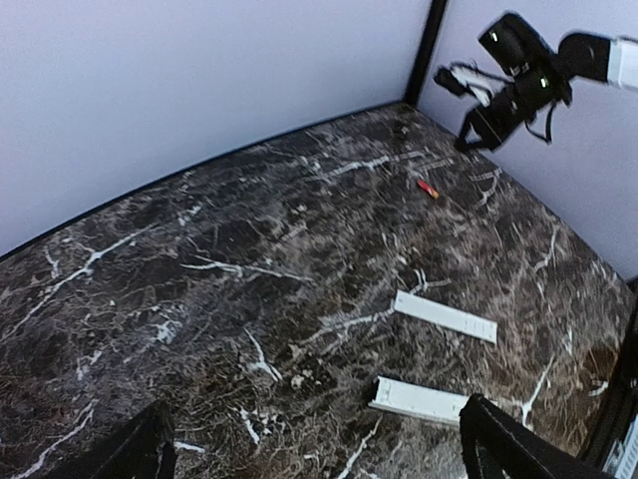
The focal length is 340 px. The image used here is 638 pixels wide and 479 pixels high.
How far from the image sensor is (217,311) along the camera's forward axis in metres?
0.39

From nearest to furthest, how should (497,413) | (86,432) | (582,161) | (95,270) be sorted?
(497,413), (86,432), (95,270), (582,161)

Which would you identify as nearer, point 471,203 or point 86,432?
point 86,432

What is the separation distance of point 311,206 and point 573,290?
473 millimetres

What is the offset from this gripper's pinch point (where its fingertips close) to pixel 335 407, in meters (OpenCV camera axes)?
(0.024, 0.120, 0.236)

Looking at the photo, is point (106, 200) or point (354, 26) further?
point (354, 26)

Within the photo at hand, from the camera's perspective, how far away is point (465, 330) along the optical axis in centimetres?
40.0

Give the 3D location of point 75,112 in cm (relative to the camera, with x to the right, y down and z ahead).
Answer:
(-32.1, -17.5, 36.7)

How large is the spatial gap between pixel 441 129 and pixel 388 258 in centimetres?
43.2

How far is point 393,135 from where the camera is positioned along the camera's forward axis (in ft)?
2.22

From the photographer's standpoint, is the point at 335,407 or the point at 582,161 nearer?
the point at 335,407

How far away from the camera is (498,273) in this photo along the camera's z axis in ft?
1.54

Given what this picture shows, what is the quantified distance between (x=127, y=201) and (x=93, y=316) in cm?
20.0

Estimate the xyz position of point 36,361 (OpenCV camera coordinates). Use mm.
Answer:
(-330, 145, 302)

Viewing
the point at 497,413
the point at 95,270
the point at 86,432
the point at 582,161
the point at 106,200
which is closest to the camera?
the point at 497,413

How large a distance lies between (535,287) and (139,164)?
0.66m

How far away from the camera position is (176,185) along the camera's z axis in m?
0.51

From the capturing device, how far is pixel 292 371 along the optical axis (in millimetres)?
350

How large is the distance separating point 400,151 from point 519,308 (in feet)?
1.21

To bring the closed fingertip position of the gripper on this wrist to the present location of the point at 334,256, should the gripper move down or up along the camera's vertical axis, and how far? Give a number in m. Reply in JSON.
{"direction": "up", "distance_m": 0.033}

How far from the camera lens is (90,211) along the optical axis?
1.563 ft

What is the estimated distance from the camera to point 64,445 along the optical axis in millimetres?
252

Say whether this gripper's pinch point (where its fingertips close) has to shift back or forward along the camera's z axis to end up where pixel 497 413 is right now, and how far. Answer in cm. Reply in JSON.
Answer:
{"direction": "back", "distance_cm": 1.8}

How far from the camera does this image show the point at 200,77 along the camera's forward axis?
1.527ft

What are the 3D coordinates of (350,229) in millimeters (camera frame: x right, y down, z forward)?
(57, -17, 492)

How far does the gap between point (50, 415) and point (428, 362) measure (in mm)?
443

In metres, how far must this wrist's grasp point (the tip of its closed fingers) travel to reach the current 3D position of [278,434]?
0.26
